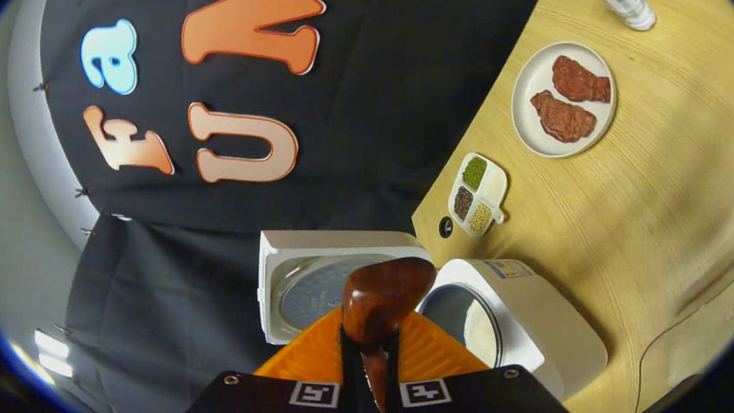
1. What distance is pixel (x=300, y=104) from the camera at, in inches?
23.2 in.
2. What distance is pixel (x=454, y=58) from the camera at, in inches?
20.2 in.
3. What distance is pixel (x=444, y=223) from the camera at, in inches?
27.5 in.
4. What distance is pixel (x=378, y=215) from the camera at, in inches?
37.7 in.
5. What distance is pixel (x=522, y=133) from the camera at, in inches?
16.2 in.
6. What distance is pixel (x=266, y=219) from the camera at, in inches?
33.3 in.
